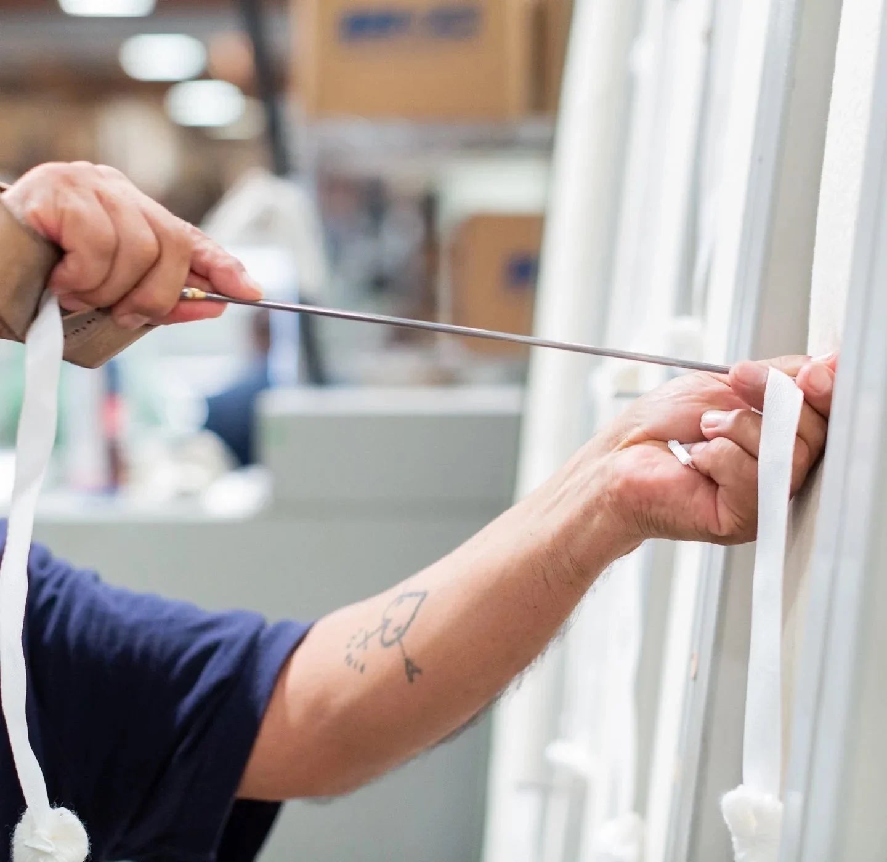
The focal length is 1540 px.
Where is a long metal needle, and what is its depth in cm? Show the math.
Location: (457, 332)
Opposite edges: (182, 292), (727, 372)
Span in pixels = √((727 − 182)² + (372 − 292)²) = 551 px
True span ≈ 33.2 cm
Distance = focal length × true span / span in pixels = 1540 × 33.2 / 551 = 92.8 cm
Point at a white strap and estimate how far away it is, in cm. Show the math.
Location: (771, 589)
Opposite edges: (760, 791), (781, 372)
Span in pixels = √((781 − 760)² + (791 − 372)²) = 420 px
True span ≈ 22.2 cm
Distance = focal length × true span / span in pixels = 1540 × 22.2 / 420 = 81.4 cm
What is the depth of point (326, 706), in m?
1.201
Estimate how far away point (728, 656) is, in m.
0.924
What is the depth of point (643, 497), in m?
0.907
